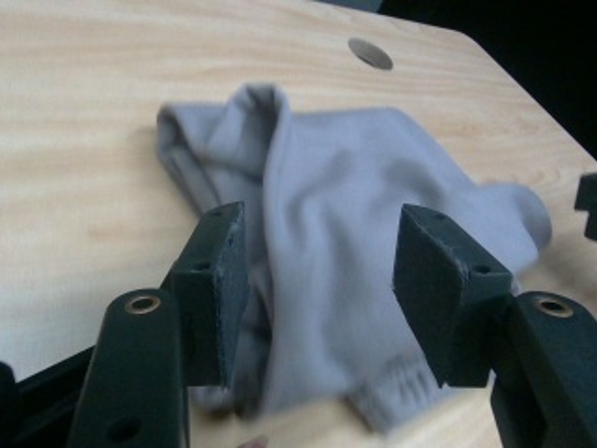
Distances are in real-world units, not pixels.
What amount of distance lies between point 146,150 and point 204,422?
5.30 inches

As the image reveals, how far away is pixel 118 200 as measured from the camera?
18.2cm

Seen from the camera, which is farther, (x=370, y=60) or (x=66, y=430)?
(x=370, y=60)

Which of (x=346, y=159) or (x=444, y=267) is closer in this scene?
(x=444, y=267)

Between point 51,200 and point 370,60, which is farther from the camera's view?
point 370,60

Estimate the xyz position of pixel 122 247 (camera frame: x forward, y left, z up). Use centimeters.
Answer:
(17.0, 7.5, -1.0)

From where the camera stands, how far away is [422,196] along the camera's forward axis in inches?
8.59

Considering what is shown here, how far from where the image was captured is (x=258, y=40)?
32.3 centimetres

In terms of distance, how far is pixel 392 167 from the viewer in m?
0.233

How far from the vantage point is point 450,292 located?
7.9 cm

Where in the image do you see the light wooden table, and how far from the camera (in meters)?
(10, 140), 0.178 meters

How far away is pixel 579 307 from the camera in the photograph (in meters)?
0.070

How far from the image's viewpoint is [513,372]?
70 mm

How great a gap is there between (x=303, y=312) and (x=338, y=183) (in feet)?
0.262

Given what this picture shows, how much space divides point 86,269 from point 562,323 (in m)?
0.157

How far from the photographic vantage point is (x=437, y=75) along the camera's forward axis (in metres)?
0.429

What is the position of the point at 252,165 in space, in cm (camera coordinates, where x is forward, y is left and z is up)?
(19.0, 2.2, 2.8)

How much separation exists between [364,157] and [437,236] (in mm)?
151
